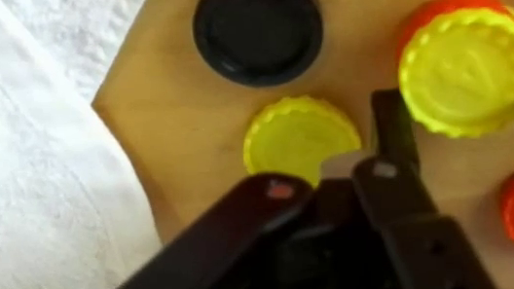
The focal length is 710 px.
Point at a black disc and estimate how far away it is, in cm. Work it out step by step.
Location: (256, 17)
Edge pixels: (193, 27), (322, 27)
Apparent span = 322 − 193 = 129 px
Actual span ≈ 3.1 cm
Distance from the camera = focal length × actual span ÷ apparent span = 710 × 3.1 ÷ 129 = 17.1 cm
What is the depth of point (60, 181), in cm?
19.0
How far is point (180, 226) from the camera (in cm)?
21.2
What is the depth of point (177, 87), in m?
0.187
